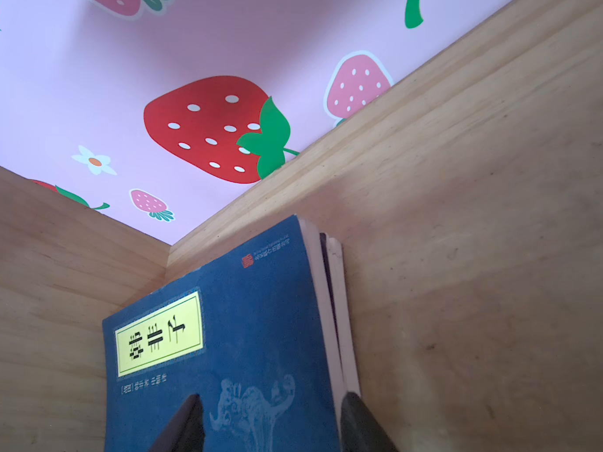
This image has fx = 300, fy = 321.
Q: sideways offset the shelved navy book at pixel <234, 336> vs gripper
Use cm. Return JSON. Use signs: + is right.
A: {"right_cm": -2.0}
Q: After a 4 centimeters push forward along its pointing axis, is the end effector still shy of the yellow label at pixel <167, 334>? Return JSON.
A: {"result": true}
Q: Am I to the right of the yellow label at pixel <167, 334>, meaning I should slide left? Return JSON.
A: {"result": true}
